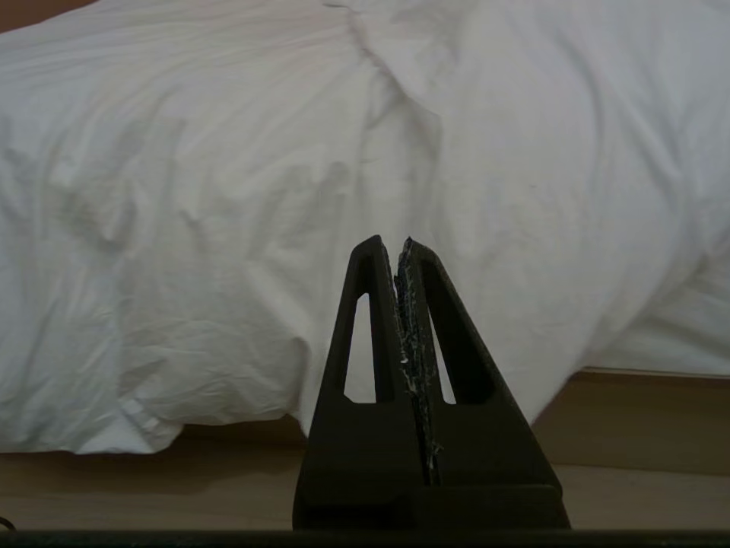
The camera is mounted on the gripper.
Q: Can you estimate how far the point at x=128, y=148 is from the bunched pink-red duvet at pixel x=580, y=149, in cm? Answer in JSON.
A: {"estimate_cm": null}
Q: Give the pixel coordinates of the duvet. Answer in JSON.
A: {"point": [176, 189]}
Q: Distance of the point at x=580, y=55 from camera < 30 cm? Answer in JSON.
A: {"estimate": false}
